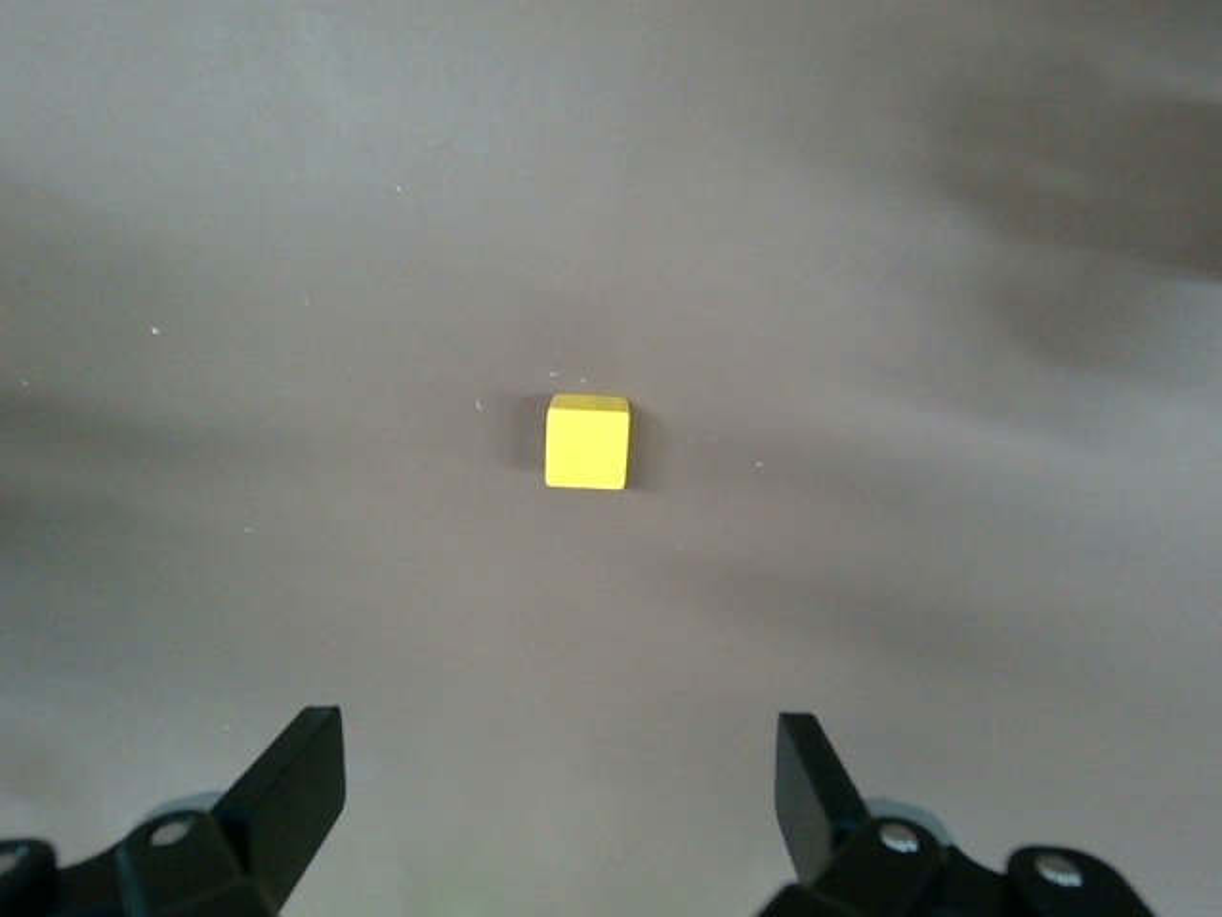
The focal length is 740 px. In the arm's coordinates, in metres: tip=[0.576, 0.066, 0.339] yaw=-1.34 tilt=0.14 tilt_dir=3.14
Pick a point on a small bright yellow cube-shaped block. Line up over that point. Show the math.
Small bright yellow cube-shaped block: at (587, 440)
Where the gripper would land: (608, 440)
Offset right in the image ≈ -0.013 m
Offset up in the image ≈ 0.000 m
Image right, in the arm's axes = (cos(yaw), sin(yaw)) = (cos(-1.34), sin(-1.34)) = (0.229, -0.973)
Image up, in the arm's axes = (-sin(yaw), cos(yaw)) = (0.973, 0.229)
Move = offset right · image right + offset up · image up = -0.013 · (0.229, -0.973) + 0.000 · (0.973, 0.229) = (-0.003, 0.013) m
Target = tip + move = (0.576, 0.066) + (-0.003, 0.013) = (0.573, 0.079) m
Length of the move = √((-0.003)² + 0.013²) = 0.013 m
Lined up already (within 0.02 m)? 0.013 < 0.02, so yes
